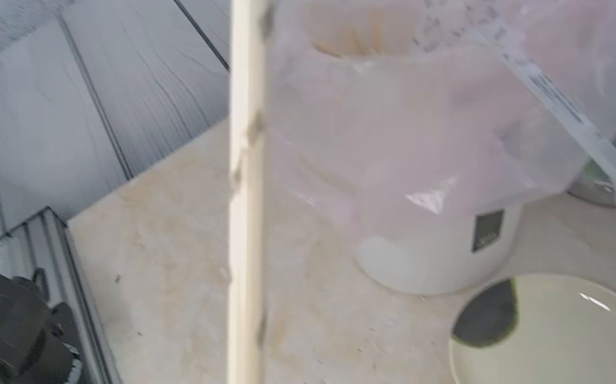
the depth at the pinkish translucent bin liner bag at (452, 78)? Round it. Roughly 28 centimetres
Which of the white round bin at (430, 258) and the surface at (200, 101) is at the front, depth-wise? The white round bin at (430, 258)
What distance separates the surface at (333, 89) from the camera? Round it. Roughly 30 centimetres
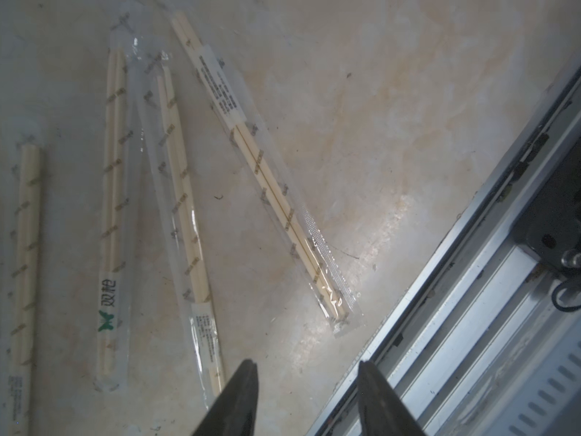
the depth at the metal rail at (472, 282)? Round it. Roughly 16 centimetres
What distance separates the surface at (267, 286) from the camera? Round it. Roughly 16 centimetres
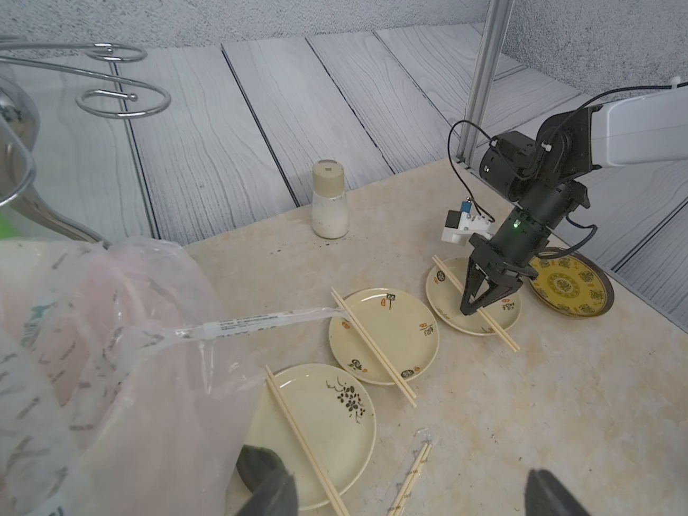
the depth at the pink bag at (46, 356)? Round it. Roughly 20 centimetres
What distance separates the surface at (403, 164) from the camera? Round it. Roughly 78 centimetres
